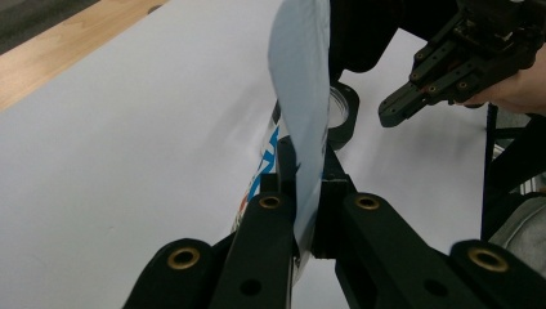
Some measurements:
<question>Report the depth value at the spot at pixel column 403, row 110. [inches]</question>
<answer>9.7 in</answer>
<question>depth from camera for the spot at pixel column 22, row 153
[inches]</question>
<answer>10.1 in</answer>
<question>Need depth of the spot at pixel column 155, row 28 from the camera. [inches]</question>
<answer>14.8 in</answer>
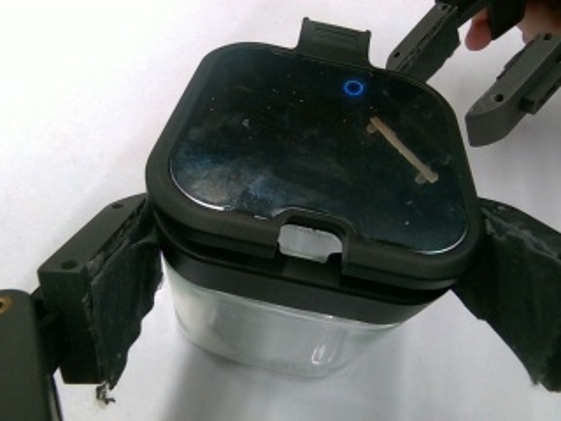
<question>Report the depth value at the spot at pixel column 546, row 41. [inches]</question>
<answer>5.5 in</answer>
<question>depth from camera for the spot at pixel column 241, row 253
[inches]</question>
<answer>2.9 in</answer>
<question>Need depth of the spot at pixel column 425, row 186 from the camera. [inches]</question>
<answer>3.2 in</answer>
